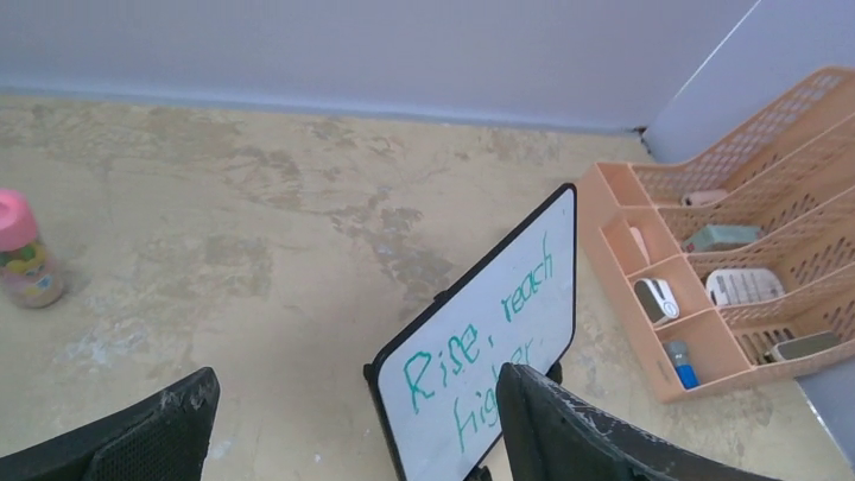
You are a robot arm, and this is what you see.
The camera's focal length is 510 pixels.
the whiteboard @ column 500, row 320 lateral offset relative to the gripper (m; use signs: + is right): 0.101
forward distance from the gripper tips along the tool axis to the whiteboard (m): 0.201
